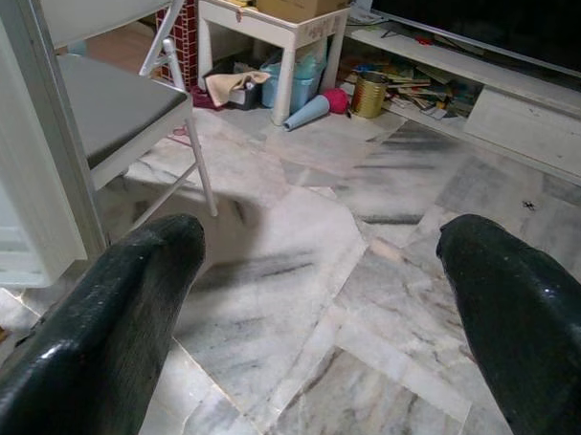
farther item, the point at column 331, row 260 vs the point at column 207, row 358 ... the point at column 331, row 260
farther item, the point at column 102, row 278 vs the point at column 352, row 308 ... the point at column 352, row 308
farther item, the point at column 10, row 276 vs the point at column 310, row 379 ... the point at column 310, row 379
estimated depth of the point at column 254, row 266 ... 1073 mm
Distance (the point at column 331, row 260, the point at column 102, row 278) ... 1079 mm
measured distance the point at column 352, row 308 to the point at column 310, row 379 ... 224 mm
